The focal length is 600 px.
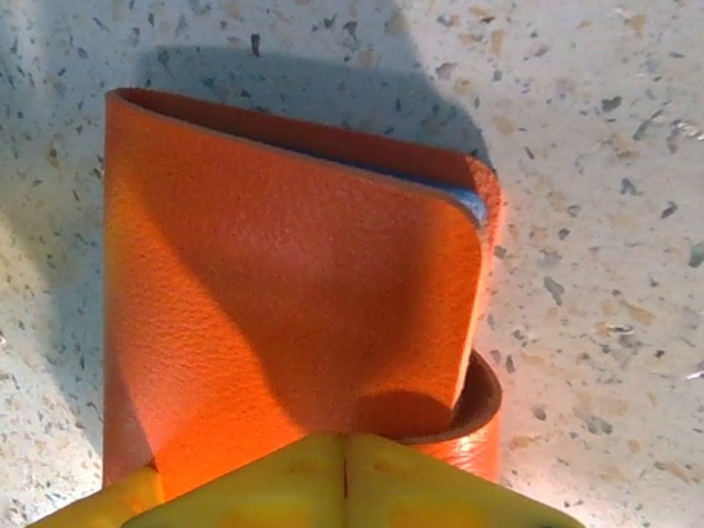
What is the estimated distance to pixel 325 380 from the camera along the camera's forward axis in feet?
0.316

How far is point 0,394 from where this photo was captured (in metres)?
0.160

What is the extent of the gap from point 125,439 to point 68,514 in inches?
0.86

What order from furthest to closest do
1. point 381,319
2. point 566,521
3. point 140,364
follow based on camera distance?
point 140,364
point 381,319
point 566,521

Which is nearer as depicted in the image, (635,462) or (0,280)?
(635,462)

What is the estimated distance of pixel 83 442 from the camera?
0.494 feet

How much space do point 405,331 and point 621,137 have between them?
1.58 inches

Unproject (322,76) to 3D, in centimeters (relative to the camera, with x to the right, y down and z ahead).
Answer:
(-0.5, -3.1, 9.7)

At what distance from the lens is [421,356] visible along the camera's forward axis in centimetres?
8.9

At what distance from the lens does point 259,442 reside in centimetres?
10.6

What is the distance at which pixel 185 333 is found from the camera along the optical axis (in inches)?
4.12

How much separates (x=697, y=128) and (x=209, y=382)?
0.084 metres

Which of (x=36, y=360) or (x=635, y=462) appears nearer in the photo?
(x=635, y=462)

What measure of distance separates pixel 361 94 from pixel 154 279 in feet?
0.154

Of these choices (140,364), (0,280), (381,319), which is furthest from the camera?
(0,280)

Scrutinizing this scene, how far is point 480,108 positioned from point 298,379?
0.051 metres

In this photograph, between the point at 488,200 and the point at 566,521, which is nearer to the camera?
the point at 566,521

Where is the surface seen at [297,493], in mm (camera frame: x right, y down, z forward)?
(-7, 27, 72)

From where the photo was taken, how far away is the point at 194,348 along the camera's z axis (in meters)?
0.105

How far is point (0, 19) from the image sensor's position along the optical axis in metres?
0.123

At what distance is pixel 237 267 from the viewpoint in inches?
3.76

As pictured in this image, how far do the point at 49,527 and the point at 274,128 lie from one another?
0.243 feet

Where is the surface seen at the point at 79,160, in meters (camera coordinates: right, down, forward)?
(-0.058, -0.022, 0.125)
